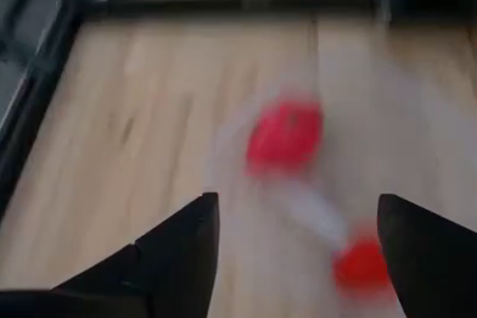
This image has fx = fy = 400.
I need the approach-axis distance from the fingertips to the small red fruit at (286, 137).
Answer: 171 mm
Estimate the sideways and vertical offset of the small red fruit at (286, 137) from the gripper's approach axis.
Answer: right: 6 mm; down: 35 mm
